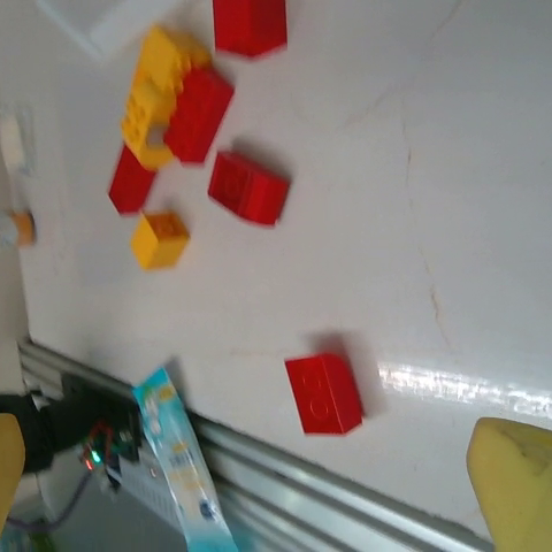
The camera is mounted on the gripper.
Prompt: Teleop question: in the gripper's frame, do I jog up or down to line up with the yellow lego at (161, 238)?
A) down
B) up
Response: A) down

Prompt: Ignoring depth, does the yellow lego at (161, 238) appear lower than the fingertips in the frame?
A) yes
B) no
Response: B) no

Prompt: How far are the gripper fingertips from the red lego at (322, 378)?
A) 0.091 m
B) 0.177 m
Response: B) 0.177 m

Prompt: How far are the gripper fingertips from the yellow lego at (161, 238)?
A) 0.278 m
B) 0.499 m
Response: A) 0.278 m

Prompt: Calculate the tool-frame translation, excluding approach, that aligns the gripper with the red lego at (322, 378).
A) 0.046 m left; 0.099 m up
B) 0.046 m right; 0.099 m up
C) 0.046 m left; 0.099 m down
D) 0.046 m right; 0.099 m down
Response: D) 0.046 m right; 0.099 m down

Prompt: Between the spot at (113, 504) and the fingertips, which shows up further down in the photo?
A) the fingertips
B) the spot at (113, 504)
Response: B) the spot at (113, 504)

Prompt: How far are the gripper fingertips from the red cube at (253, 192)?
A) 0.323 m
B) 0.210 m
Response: B) 0.210 m

